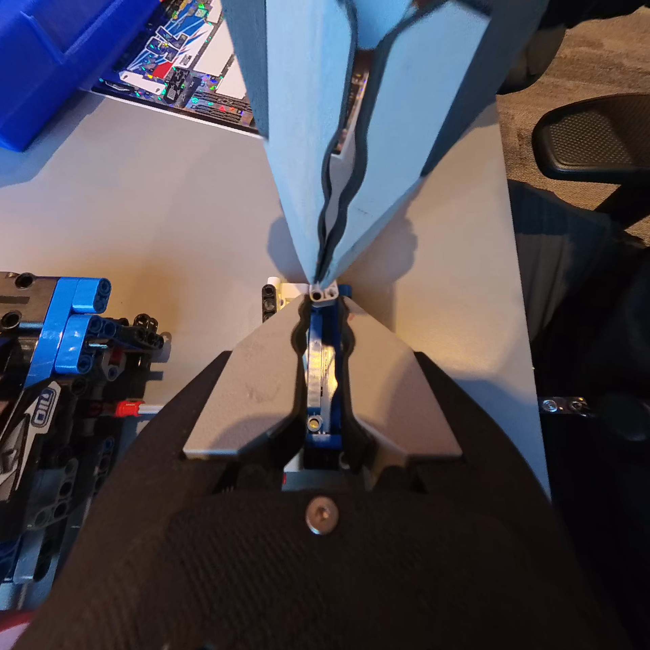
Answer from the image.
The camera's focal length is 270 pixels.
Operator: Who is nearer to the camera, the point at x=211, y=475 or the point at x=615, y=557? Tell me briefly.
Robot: The point at x=211, y=475, it seems.
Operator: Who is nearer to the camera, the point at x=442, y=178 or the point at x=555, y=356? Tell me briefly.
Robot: The point at x=442, y=178, it seems.
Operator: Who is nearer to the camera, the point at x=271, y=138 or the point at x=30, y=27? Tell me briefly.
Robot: The point at x=271, y=138, it seems.
